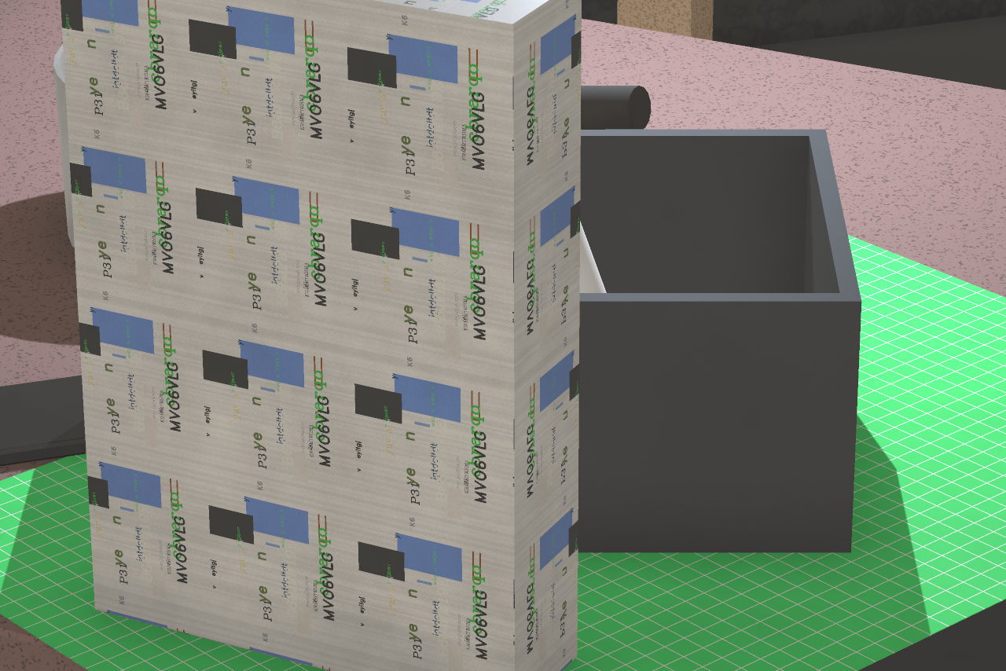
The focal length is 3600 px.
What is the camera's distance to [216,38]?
138.4 cm

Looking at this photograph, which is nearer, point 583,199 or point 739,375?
point 739,375

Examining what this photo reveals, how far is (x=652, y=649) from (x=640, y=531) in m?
0.086

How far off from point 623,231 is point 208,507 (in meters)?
0.323

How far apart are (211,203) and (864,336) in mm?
468

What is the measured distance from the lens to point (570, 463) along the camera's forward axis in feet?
4.736

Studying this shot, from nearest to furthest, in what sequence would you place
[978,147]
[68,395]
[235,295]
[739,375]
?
[235,295], [739,375], [68,395], [978,147]

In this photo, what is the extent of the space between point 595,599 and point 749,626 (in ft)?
0.225

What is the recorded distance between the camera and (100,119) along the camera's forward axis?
142.5cm

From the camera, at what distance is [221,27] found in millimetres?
1381

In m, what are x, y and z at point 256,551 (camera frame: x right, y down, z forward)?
(-0.101, 0.088, 1.472)

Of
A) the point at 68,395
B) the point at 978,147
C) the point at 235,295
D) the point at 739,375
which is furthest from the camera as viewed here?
the point at 978,147

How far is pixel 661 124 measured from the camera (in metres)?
2.042

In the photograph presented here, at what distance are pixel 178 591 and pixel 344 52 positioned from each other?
0.266m

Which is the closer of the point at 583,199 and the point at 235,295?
the point at 235,295

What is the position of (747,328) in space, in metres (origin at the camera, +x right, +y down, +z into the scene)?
(0.104, -0.003, 1.527)

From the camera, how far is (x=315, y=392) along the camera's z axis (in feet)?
4.680

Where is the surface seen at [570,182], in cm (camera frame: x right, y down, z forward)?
(2.6, -5.9, 139.1)

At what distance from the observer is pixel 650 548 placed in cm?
157.1

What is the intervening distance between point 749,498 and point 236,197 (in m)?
0.288

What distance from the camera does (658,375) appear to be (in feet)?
5.041

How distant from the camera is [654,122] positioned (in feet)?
6.707

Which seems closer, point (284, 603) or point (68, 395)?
point (284, 603)
